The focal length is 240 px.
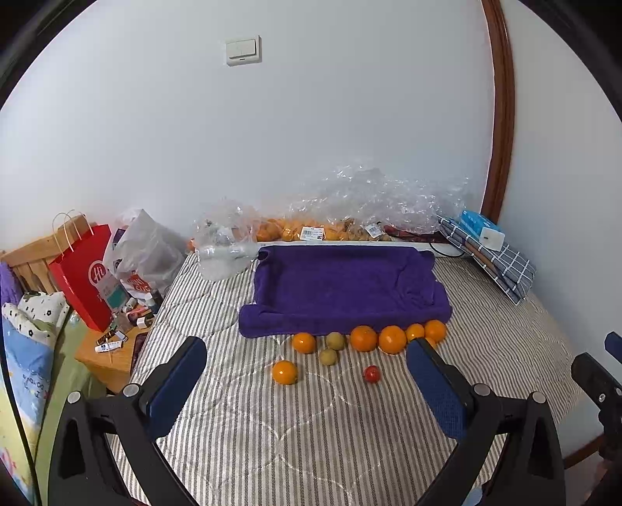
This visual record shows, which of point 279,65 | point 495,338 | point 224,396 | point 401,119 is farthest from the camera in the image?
point 401,119

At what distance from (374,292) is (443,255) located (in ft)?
0.857

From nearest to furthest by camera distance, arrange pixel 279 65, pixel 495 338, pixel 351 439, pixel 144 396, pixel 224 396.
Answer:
pixel 144 396
pixel 351 439
pixel 224 396
pixel 495 338
pixel 279 65

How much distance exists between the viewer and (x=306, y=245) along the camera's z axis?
52.9 cm

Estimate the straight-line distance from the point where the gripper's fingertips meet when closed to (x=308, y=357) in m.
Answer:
0.230

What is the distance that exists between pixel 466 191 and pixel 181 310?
885mm

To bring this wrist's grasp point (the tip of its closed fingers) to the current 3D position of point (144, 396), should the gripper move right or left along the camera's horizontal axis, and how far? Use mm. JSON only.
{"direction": "left", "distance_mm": 57}

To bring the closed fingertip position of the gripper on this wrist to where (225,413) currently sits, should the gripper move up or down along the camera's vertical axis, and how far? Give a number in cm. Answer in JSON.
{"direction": "down", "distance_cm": 15.4}

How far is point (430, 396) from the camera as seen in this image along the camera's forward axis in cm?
7.8

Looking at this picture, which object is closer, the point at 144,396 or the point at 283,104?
the point at 144,396

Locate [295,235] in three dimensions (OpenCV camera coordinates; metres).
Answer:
(-0.031, -0.086, 0.599)

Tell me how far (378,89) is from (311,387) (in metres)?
0.684

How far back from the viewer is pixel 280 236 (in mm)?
610

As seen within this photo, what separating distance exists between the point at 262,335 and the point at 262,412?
0.131 meters

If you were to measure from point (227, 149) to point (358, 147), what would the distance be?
34.8 cm

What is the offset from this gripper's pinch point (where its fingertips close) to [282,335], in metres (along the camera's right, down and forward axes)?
(-0.041, 0.071, 0.243)

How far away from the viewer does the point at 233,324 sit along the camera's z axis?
393mm

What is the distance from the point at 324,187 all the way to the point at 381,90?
1.062 feet

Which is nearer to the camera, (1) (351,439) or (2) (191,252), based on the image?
(1) (351,439)

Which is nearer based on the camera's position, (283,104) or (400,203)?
(283,104)

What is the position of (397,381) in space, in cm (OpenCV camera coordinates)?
(12.7, 15.9, 29.7)

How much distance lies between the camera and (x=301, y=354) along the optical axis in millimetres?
345

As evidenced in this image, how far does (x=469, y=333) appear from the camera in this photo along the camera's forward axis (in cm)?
35.3

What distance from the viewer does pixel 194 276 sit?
50.4 centimetres

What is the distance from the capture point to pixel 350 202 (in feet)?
2.036

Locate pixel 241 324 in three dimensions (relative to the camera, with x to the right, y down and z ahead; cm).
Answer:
(-10.4, 8.6, 36.0)

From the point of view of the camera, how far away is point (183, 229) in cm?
66.4
